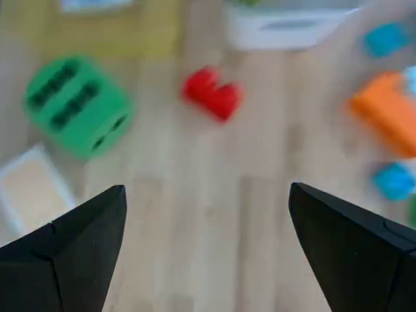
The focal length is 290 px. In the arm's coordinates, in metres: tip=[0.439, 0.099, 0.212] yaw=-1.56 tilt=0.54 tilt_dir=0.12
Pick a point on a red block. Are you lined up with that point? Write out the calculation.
Red block: at (210, 94)
Going straight down, the gripper lands at: (208, 202)
Error right in the picture ≈ 0.002 m
Error up in the picture ≈ 0.115 m
Picture right, in the arm's axes = (cos(yaw), sin(yaw)) = (cos(-1.56), sin(-1.56)) = (0.011, -1.000)
Picture up, in the arm's axes = (-sin(yaw), cos(yaw)) = (1.000, 0.011)
Move = error right × picture right + error up × picture up = 0.002 × (0.011, -1.000) + 0.115 × (1.000, 0.011) = (0.115, -0.001) m
Goal = tip + move = (0.439, 0.099) + (0.115, -0.001) = (0.554, 0.098) m
Length of the move = √(0.115² + (-0.001)²) = 0.115 m
Lined up (within 0.02 m)? 0.115 ≥ 0.02, so no
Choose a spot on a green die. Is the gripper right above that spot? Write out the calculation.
Green die: at (77, 105)
Going straight down, the gripper lands at: (208, 202)
Error right in the picture ≈ -0.120 m
Error up in the picture ≈ 0.086 m
Picture right, in the arm's axes = (cos(yaw), sin(yaw)) = (cos(-1.56), sin(-1.56)) = (0.011, -1.000)
Picture up, in the arm's axes = (-sin(yaw), cos(yaw)) = (1.000, 0.011)
Move = error right × picture right + error up × picture up = -0.120 × (0.011, -1.000) + 0.086 × (1.000, 0.011) = (0.085, 0.121) m
Goal = tip + move = (0.439, 0.099) + (0.085, 0.121) = (0.524, 0.220) m
Length of the move = √(0.085² + 0.121²) = 0.148 m
Lined up (within 0.02 m)? 0.148 ≥ 0.02, so no
